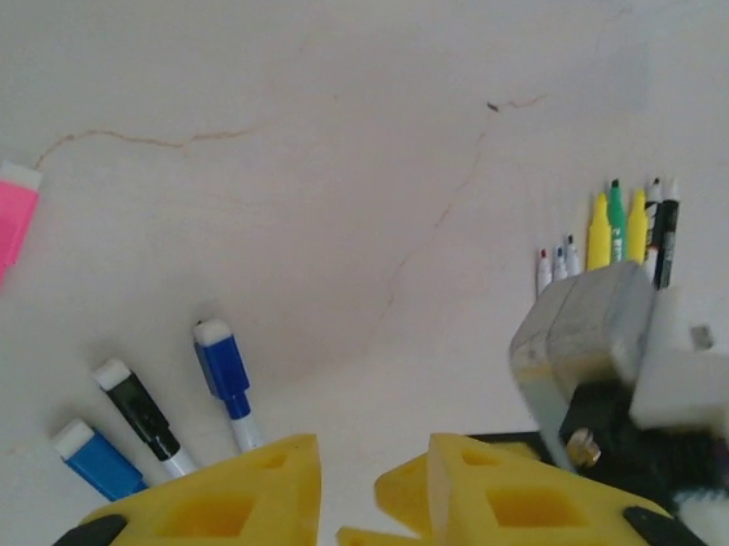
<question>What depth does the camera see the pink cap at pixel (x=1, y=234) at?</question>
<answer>~0.153 m</answer>
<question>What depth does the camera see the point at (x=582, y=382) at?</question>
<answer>~0.095 m</answer>
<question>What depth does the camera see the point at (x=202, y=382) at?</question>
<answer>~0.201 m</answer>
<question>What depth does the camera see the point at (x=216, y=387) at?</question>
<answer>~0.195 m</answer>
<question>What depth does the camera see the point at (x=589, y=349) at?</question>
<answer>~0.092 m</answer>
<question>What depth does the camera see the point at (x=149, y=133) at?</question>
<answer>~0.188 m</answer>
